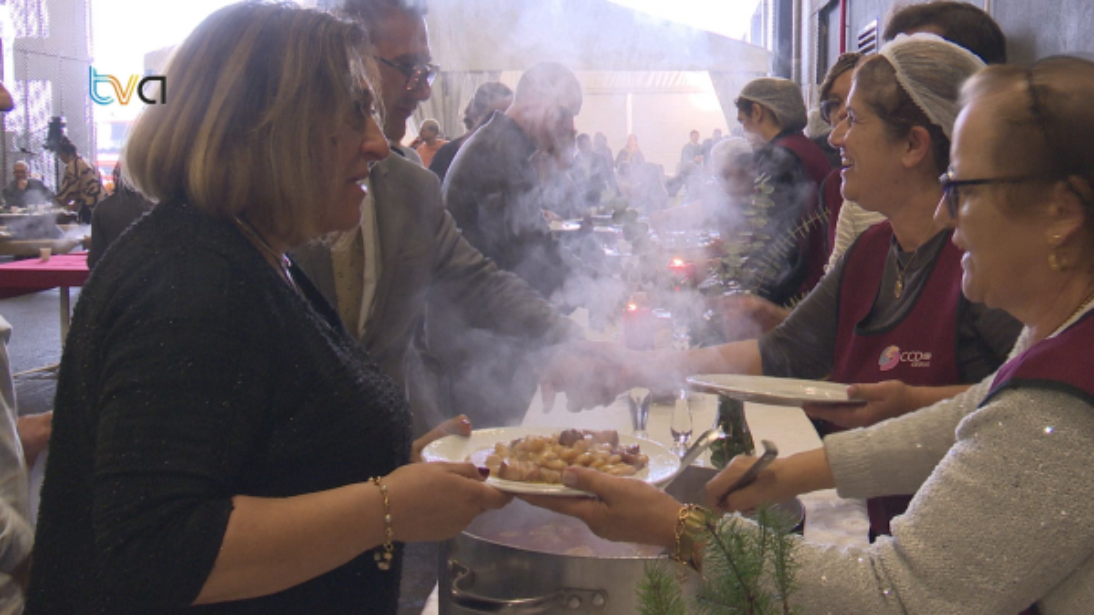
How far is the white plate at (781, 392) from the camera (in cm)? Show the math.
Endpoints: (685, 387), (856, 401)
Physical span ≈ 38.0 cm
Span in the image = sqrt((856 - 685)^2 + (401 - 387)^2) = 172 px
Focal length ≈ 880 px
Depth = focal length * physical span / span in the image = 880 * 38.0 / 172 = 194.4 cm
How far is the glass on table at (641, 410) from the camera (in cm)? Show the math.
Endpoints: (639, 387), (639, 437)
Physical span ≈ 13.9 cm
Span in the image = 437 - 387 = 50 px
Depth = focal length * physical span / span in the image = 880 * 13.9 / 50 = 244.6 cm
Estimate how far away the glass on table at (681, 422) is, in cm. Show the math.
Endpoints: (681, 388), (681, 456)
Physical span ≈ 17.7 cm
Span in the image = 456 - 388 = 68 px
Depth = focal length * physical span / span in the image = 880 * 17.7 / 68 = 229.1 cm
